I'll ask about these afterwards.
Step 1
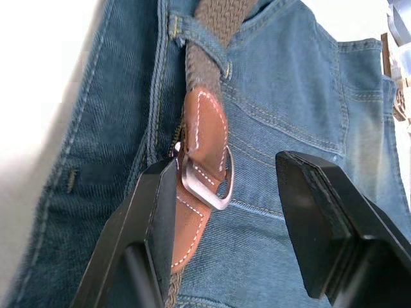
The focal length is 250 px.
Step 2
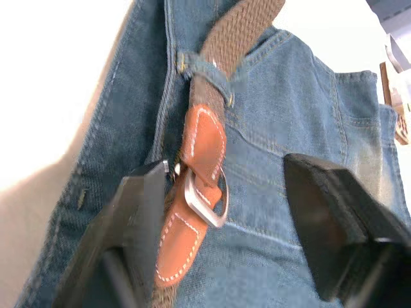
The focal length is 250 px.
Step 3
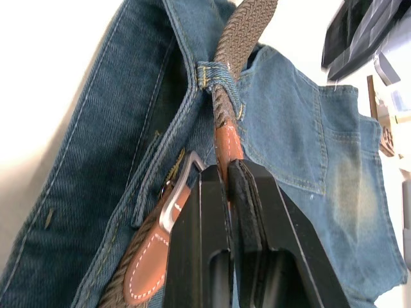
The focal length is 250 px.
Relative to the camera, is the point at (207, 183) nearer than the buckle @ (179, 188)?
Yep.

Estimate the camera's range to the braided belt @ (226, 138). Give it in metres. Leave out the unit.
0.100

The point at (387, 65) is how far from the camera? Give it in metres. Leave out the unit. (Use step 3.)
0.609

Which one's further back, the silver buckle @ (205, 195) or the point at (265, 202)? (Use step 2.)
point at (265, 202)

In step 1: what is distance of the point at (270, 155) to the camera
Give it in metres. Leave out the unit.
0.178

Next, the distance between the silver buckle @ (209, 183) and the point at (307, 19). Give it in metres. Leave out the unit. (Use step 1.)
0.217

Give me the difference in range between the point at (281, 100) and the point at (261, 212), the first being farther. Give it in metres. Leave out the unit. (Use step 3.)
0.199

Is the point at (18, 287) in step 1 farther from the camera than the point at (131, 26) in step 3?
Nope.

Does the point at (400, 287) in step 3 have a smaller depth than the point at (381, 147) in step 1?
Nope.

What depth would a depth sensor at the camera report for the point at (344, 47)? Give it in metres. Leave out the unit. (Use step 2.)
0.416

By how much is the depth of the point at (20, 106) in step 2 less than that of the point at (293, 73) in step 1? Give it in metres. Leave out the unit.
0.118

